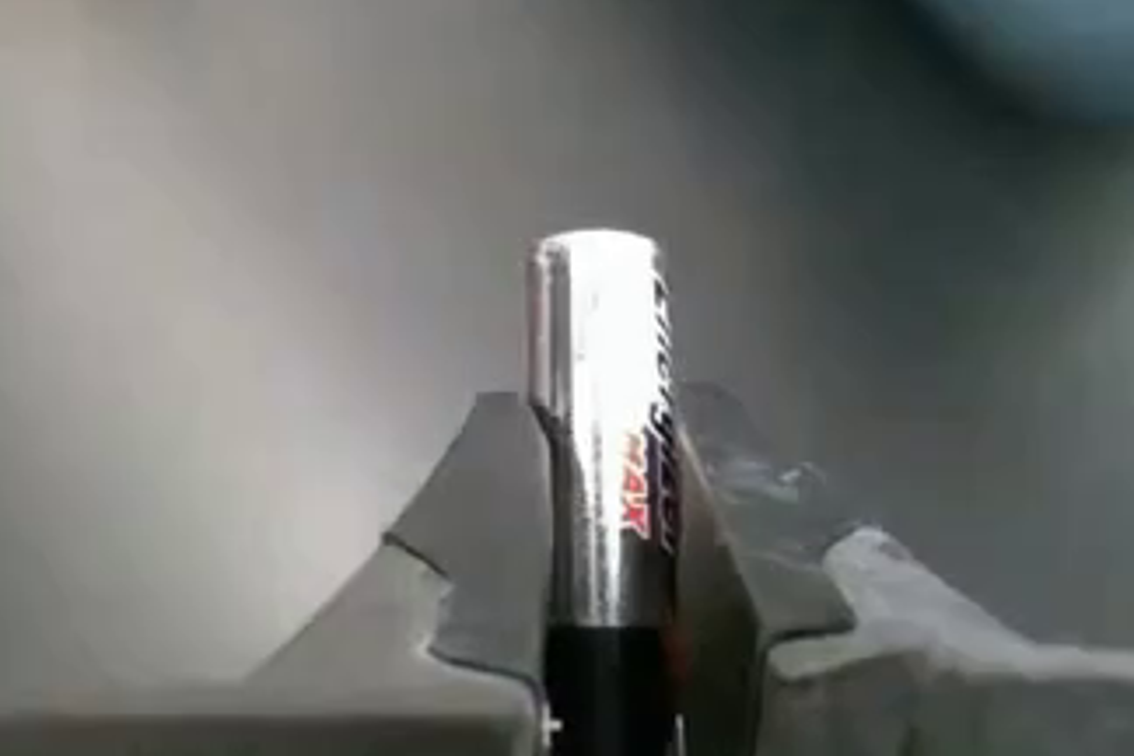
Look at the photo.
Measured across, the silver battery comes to 1.1 centimetres.
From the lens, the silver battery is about 9.9 centimetres away.
